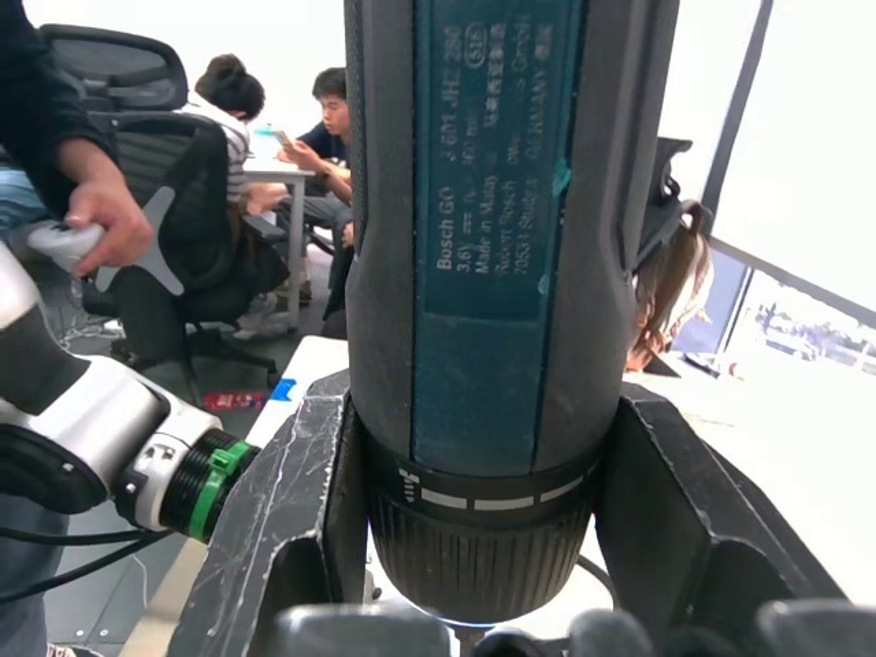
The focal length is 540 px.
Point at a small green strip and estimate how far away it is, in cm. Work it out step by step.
Pixel: (223, 459)
Opposite edges: (189, 536), (233, 445)
Apparent size = √((233 - 189)² + (536 - 445)²) = 101 px
Real size ≈ 5.0 cm
Depth = focal length · real size / apparent size = 540 · 5.0 / 101 = 26.7 cm
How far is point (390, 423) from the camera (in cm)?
6.9
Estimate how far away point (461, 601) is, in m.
0.083
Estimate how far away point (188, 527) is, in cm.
27.2
